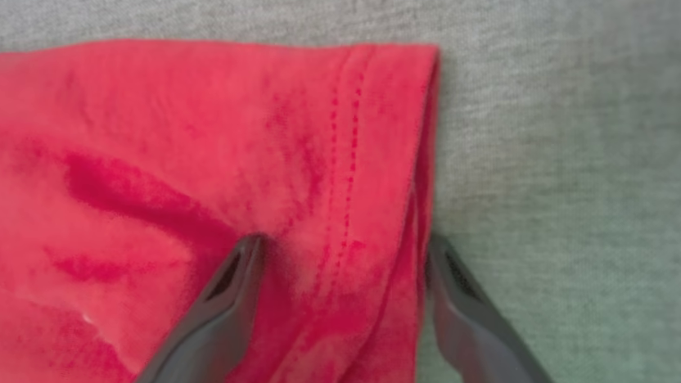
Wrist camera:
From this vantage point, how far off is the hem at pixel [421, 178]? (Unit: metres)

0.092

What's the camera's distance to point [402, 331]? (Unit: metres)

0.096

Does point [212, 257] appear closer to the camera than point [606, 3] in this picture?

nope

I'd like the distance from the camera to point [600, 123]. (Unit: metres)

0.081

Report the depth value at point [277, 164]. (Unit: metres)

0.099

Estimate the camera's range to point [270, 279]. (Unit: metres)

0.106

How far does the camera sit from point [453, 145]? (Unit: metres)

0.090

